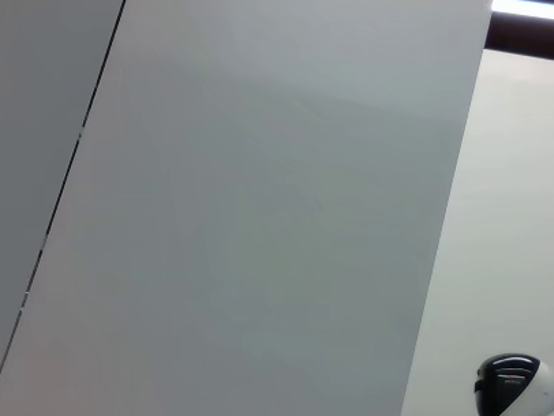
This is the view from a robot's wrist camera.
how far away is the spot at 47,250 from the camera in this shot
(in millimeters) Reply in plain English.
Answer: Relative to the camera, the spot at 47,250 sits at a depth of 853 mm.
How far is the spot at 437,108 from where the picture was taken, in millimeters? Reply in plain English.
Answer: Relative to the camera, the spot at 437,108 sits at a depth of 871 mm.
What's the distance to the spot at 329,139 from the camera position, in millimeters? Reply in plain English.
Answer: Along the camera's viewing axis, the spot at 329,139 is 870 mm out.
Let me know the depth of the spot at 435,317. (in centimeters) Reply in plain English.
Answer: The spot at 435,317 sits 276.7 cm from the camera.
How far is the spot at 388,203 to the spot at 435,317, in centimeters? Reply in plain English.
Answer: Going straight from the spot at 388,203 to the spot at 435,317 covers 200.1 cm.
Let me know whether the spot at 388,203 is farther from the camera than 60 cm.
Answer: yes
